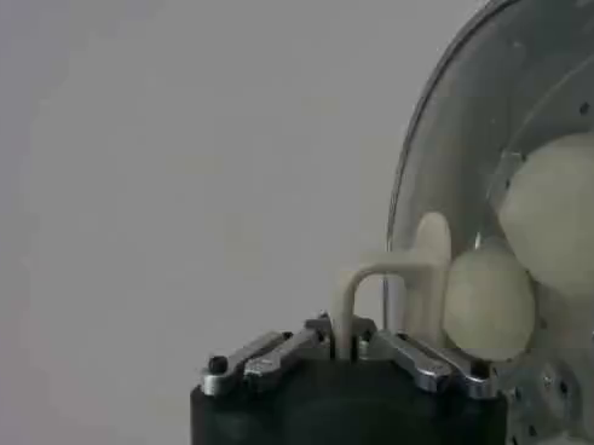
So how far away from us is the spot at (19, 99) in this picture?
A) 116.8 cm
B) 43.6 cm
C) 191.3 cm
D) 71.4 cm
B) 43.6 cm

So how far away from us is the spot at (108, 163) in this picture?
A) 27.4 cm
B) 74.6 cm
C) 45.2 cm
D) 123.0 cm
C) 45.2 cm

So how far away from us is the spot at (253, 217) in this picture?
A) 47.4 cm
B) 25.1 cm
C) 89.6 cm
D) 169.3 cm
A) 47.4 cm

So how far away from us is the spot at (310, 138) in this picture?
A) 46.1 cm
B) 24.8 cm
A) 46.1 cm

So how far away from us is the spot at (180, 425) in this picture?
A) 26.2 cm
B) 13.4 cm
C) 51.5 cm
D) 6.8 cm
C) 51.5 cm

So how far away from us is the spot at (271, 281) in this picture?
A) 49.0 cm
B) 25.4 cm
A) 49.0 cm

